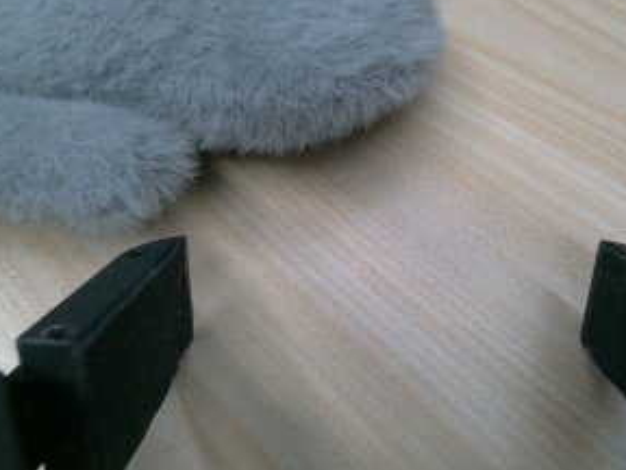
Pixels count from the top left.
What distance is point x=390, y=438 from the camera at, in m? about 0.09 m
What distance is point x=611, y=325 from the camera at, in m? about 0.08 m
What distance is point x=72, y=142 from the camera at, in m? about 0.10 m
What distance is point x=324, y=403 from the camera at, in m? about 0.10 m
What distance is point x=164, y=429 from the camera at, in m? about 0.10 m
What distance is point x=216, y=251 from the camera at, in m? about 0.11 m
